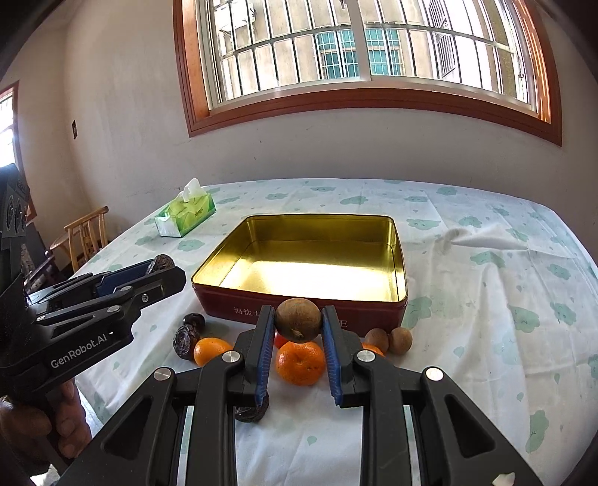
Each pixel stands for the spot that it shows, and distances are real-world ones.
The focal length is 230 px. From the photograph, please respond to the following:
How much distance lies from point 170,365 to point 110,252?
0.47m

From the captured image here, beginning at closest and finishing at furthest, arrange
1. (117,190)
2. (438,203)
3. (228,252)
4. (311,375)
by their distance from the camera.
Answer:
(311,375) < (228,252) < (438,203) < (117,190)

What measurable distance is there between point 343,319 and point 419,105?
685 mm

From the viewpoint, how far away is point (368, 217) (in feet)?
1.08

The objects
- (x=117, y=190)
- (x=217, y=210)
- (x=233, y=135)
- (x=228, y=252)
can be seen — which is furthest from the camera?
(x=117, y=190)

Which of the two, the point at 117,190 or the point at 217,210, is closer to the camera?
the point at 217,210

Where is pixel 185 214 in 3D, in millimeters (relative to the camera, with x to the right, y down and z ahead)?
(-252, -90, 470)

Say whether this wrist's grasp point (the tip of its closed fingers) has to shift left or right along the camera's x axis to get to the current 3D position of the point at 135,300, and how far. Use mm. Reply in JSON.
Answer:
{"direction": "left", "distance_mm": 94}

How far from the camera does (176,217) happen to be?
1.485 ft

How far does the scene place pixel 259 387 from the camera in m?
0.07

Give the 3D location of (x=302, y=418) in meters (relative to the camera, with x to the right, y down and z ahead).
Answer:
(0.004, 0.134, 0.154)

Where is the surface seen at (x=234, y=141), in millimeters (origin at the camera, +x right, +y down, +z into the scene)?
(-256, -455, 829)

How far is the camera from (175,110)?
82.2cm

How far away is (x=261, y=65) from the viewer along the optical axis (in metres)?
0.79

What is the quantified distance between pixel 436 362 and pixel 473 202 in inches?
18.59

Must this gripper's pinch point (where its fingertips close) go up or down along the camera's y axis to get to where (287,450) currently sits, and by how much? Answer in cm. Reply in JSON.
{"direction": "down", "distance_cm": 11.5}

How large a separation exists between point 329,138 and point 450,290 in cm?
63.6

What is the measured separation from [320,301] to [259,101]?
0.79 metres

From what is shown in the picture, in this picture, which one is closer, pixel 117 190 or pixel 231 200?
pixel 231 200

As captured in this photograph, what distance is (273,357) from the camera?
209 millimetres

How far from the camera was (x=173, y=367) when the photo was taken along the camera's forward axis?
0.20 meters

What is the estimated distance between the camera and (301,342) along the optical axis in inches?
4.41

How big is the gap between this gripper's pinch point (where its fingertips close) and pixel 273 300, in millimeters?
89

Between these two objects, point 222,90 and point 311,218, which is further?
point 222,90

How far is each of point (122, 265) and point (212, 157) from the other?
0.67m

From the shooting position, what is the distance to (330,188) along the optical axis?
0.59 metres

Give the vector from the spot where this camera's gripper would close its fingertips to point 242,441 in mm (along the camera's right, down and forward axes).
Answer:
(-46, 116, 8)
